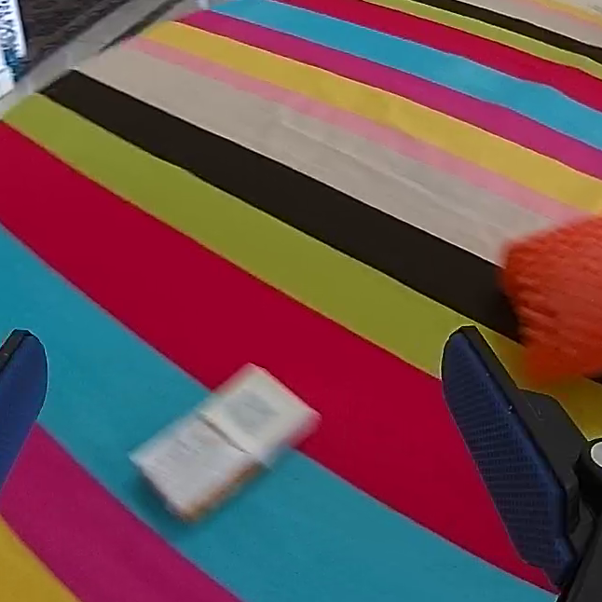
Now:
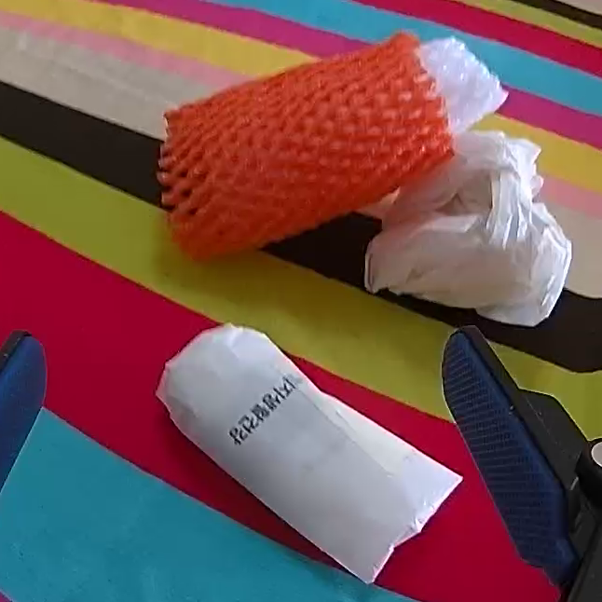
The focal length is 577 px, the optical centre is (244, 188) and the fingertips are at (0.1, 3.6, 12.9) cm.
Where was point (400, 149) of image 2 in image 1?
out of view
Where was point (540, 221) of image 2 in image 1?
out of view
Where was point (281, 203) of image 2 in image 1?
out of view
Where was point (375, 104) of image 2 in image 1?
out of view
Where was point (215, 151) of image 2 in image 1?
[573, 292]
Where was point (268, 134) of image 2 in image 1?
out of view
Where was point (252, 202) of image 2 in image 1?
[601, 340]
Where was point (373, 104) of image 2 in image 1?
out of view
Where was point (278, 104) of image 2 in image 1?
out of view
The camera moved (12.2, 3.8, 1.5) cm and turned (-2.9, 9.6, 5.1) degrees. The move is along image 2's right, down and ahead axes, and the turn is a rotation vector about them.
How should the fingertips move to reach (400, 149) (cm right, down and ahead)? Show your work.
Same point in image 1: out of view, so can't triangulate
Depth by eye ≈ 20.0 cm
Right of the camera = (x - centre x) · depth / focal length = (400 - 244) · 20.0 / 577 = 5.4 cm
Down from the camera = (y - centre y) · depth / focal length = (149 - 188) · 20.0 / 577 = -1.4 cm
From the fingertips = (right, down, depth) - fingertips = (5.4, -1.4, 20.0) - (0.1, 3.6, 12.9) = (5.3, -5.0, 7.1) cm
Between the fingers? no
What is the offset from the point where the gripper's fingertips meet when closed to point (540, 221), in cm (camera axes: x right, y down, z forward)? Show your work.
Same point in image 1: out of view, so can't triangulate
Depth by eye ≈ 19.1 cm
Right of the camera ≈ 10.8 cm
Down from the camera ≈ 1.2 cm
From the fingertips = (right, down, depth) - fingertips = (10.8, 1.2, 19.1) - (0.1, 3.6, 12.9) = (10.7, -2.4, 6.2) cm
Between the fingers? no
